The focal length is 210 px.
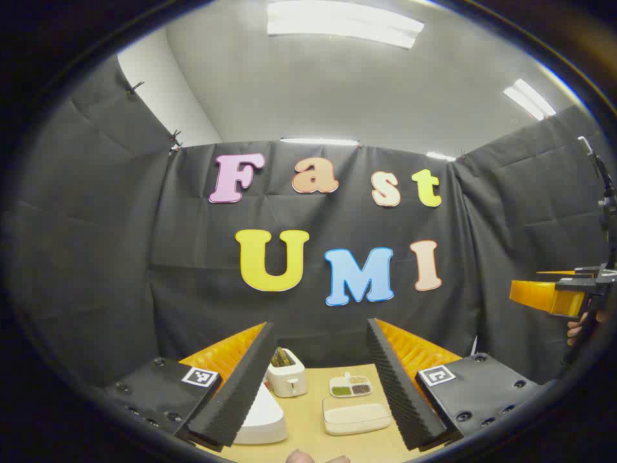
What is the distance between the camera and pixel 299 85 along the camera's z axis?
6.742 ft

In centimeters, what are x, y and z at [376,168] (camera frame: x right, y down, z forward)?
(38.6, -41.4, 109.0)

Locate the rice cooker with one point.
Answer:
(261, 418)

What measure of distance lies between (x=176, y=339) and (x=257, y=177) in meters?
1.146

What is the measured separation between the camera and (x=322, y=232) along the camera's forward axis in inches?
40.77

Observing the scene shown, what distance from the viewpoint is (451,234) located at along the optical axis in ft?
2.850

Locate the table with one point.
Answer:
[306,418]

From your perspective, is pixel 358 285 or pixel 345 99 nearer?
pixel 358 285

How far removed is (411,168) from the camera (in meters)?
1.000

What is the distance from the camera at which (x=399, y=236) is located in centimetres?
101.0

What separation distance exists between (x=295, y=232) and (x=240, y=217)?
12.36 inches

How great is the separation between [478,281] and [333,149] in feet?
3.798

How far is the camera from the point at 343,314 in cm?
92.8

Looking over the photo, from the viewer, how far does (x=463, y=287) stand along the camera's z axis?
738 mm

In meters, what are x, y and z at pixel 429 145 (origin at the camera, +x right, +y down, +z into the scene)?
(1.921, -1.597, 2.629)

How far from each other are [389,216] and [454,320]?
706mm

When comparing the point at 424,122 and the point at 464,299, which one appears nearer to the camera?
the point at 464,299

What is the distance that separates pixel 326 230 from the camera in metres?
1.038
